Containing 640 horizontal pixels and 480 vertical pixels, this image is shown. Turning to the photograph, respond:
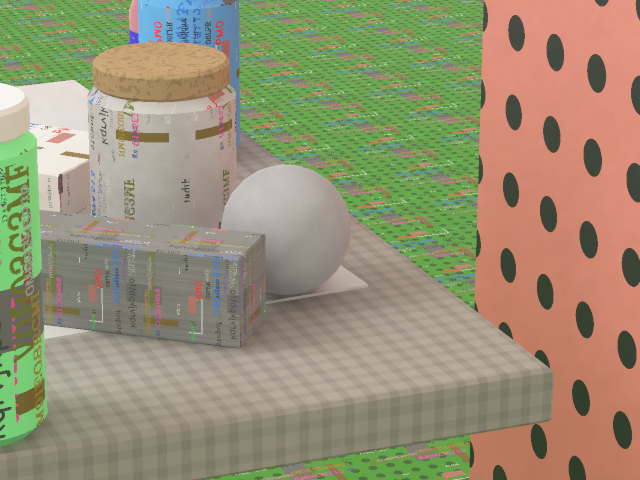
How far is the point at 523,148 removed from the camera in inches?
61.34

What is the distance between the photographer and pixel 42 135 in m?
1.306

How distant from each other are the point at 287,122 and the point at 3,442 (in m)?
3.115

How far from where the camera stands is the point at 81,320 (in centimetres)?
108.9

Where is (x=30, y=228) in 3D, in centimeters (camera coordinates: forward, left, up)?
(94.2, 12.3, 0.5)

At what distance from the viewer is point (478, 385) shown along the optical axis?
3.408 feet

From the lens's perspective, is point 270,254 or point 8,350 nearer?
point 8,350

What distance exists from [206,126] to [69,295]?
0.140 meters

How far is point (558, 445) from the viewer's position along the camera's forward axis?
156.4cm

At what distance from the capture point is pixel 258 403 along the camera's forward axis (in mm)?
1011

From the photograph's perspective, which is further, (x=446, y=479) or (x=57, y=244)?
(x=446, y=479)

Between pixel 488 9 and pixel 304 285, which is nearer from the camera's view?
pixel 304 285

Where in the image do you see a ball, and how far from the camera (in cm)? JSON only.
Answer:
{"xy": [292, 225], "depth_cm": 109.9}

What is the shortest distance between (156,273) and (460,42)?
3.603 meters

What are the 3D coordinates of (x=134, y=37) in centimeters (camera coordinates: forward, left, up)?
(138.8, 11.6, 12.7)

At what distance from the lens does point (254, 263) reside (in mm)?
1076

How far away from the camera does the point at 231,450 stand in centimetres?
99.9

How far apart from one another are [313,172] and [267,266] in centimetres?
5.6
